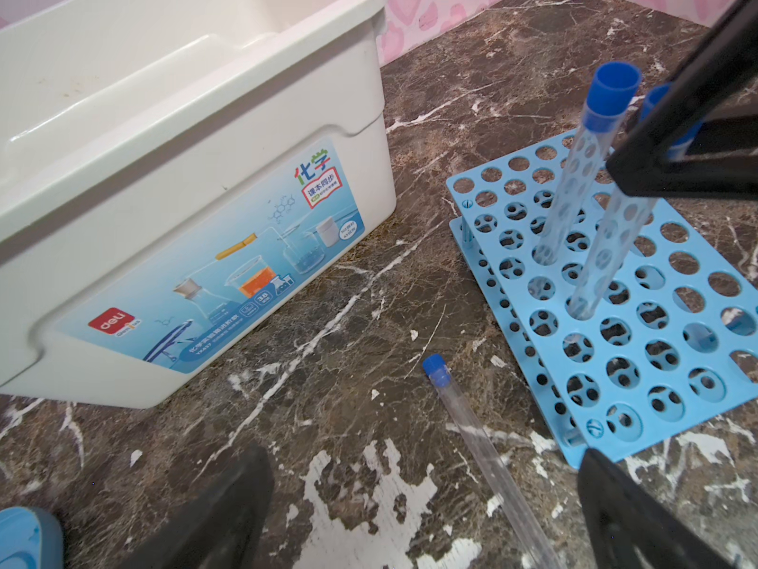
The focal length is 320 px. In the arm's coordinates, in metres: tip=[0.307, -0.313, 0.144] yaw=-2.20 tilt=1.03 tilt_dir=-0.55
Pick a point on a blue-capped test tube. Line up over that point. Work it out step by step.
Blue-capped test tube: at (618, 78)
Spot straight below the gripper: (447, 484)
Offset right in the image: about 0.079 m
Offset up in the image: about 0.113 m
Image right, in the arm's axes = (cos(yaw), sin(yaw)) = (cos(-2.20), sin(-2.20)) = (-0.589, -0.808)
Image up, in the arm's axes = (-sin(yaw), cos(yaw)) = (0.808, -0.589)
Move = offset right * image right + offset up * image up = 0.079 * (-0.589, -0.808) + 0.113 * (0.808, -0.589) = (0.045, -0.130) m
Goal = tip + move = (0.307, -0.313) + (0.045, -0.130) = (0.352, -0.443) m
Length of the move = sqrt(0.045^2 + (-0.130)^2) = 0.138 m
Already lined up (within 0.02 m)? 0.138 >= 0.02, so no
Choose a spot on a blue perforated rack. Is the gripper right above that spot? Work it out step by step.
Blue perforated rack: at (684, 346)
Spot straight below the gripper: (447, 484)
Offset right in the image: about 0.134 m
Offset up in the image: about 0.055 m
Image right, in the arm's axes = (cos(yaw), sin(yaw)) = (cos(-2.20), sin(-2.20)) = (-0.589, -0.808)
Image up, in the arm's axes = (-sin(yaw), cos(yaw)) = (0.808, -0.589)
Move = offset right * image right + offset up * image up = 0.134 * (-0.589, -0.808) + 0.055 * (0.808, -0.589) = (-0.034, -0.141) m
Goal = tip + move = (0.307, -0.313) + (-0.034, -0.141) = (0.273, -0.454) m
Length of the move = sqrt((-0.034)^2 + (-0.141)^2) = 0.145 m
Lined up (within 0.02 m)? 0.145 >= 0.02, so no
